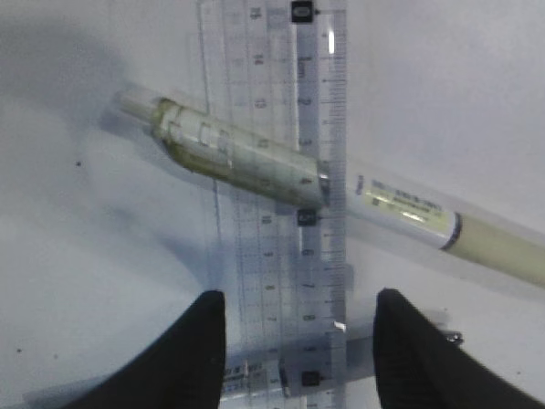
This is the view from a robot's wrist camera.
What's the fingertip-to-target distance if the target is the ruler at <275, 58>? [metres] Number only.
0.069

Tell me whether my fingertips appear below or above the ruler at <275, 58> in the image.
below

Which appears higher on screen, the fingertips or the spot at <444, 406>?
the fingertips

